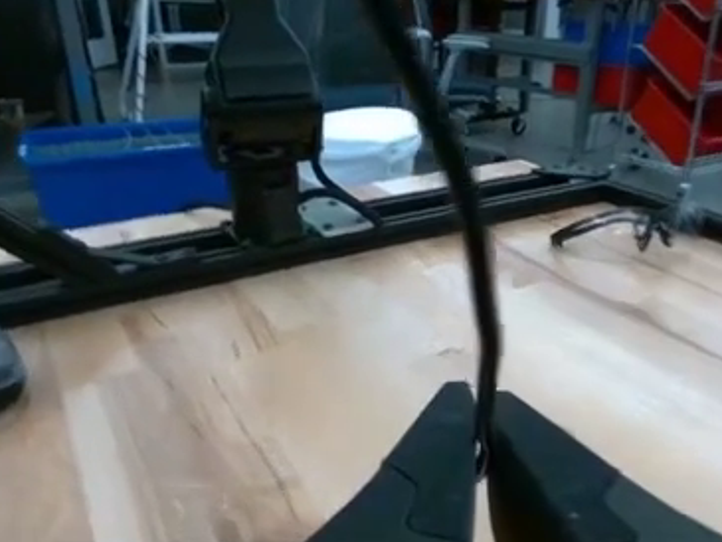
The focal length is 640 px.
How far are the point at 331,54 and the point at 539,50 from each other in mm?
1298

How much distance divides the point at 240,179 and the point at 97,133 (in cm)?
164.9

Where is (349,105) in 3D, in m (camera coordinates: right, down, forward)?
(-0.042, -0.682, 2.707)

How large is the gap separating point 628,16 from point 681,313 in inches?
123.95

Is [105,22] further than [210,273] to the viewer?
Yes

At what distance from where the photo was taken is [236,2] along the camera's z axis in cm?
45.2

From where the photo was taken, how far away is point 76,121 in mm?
2510

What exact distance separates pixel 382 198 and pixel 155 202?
1.361m

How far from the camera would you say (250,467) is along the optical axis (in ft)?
1.002

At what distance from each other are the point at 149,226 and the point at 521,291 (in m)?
0.355

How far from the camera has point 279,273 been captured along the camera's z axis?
0.514 m

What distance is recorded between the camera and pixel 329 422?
33.7 cm

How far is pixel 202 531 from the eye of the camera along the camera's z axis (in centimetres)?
27.0

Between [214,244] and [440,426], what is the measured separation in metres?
0.473

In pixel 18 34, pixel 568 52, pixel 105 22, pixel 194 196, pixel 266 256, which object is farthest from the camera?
pixel 105 22

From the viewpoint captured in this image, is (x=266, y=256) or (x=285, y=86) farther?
(x=266, y=256)

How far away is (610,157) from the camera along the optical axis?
3442mm

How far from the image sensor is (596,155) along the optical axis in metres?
3.532

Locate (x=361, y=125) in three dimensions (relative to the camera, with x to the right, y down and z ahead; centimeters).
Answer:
(0.4, -39.6, 178.3)

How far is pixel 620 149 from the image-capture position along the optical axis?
11.176 feet

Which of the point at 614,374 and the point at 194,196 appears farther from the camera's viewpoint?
the point at 194,196

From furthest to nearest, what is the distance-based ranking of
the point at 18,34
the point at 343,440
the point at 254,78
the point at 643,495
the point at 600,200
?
the point at 18,34 > the point at 600,200 > the point at 254,78 > the point at 343,440 > the point at 643,495

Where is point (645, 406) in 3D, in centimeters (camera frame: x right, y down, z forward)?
(15.7, 7.5, 33.6)
